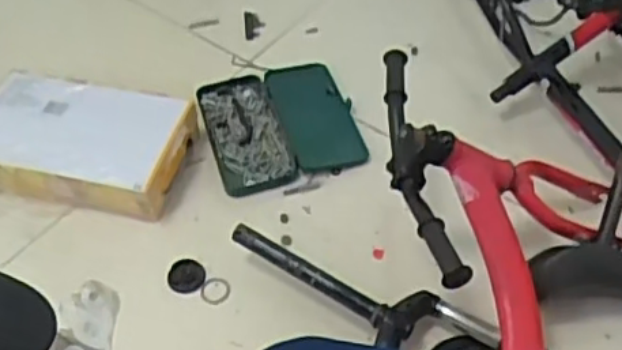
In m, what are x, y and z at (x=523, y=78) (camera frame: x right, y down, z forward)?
(0.339, -0.155, 1.276)

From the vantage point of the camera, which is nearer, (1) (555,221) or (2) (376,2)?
(1) (555,221)

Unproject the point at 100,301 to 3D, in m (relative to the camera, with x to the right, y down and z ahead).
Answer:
(-0.125, 0.075, 0.457)

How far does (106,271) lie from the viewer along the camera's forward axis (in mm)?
1121

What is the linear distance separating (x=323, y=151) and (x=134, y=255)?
0.341 meters

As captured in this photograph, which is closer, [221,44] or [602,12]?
[602,12]

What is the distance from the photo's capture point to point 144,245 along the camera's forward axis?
1.174 m

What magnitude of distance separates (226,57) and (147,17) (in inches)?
8.80

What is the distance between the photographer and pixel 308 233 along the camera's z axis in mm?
1185

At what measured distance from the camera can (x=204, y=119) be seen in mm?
1323

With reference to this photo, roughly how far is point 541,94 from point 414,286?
39.1 centimetres

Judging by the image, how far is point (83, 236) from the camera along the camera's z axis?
1141 mm

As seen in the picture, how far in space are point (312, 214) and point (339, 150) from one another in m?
0.125

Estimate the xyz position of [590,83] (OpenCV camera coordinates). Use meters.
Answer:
(0.497, -0.163, 1.431)

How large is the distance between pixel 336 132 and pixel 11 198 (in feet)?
1.767

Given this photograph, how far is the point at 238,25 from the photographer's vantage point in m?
1.458

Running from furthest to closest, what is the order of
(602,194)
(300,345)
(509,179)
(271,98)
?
(271,98) > (602,194) > (509,179) > (300,345)

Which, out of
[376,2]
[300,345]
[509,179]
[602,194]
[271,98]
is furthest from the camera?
[376,2]

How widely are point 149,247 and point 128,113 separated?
0.226m

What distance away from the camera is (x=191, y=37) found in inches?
58.87

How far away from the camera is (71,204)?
1.224 m

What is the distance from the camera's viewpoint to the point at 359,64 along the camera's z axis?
1.466 metres
